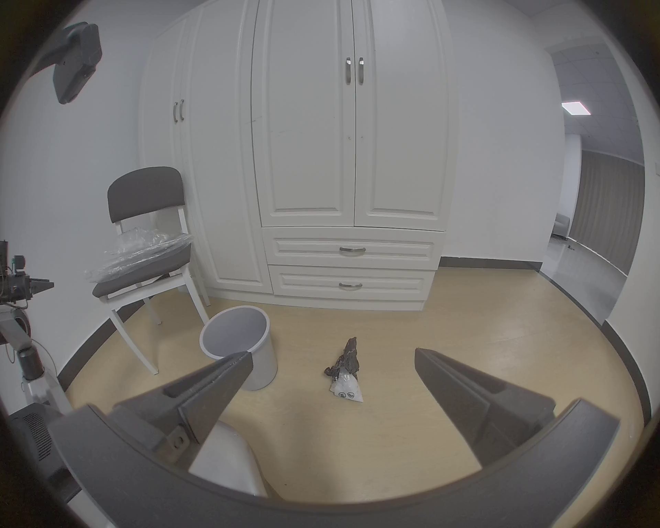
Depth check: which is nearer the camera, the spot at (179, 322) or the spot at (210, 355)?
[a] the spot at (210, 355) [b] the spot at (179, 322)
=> a
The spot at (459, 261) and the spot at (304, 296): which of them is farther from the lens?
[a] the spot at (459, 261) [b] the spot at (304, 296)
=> a
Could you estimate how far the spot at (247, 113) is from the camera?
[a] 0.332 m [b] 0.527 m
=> b
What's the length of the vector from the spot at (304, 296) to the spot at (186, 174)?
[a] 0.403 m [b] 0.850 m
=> b
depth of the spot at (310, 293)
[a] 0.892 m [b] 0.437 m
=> a
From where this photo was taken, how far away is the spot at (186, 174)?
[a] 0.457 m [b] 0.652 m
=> b
